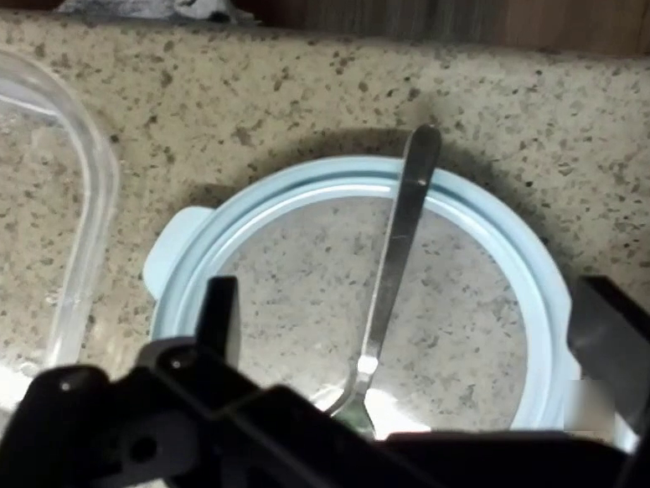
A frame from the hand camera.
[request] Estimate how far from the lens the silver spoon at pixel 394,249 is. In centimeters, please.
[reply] 26.0 cm
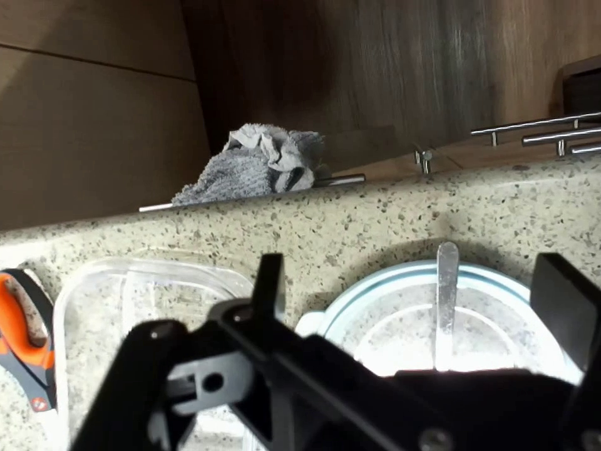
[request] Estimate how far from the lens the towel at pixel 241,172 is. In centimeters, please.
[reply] 39.0 cm
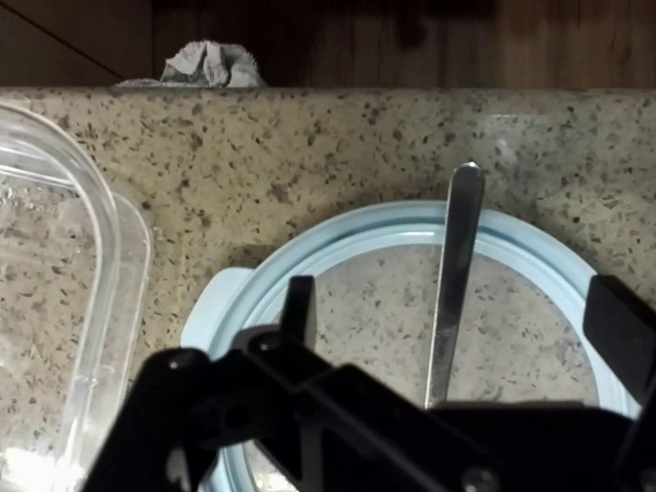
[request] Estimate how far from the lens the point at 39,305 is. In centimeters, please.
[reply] 22.3 cm
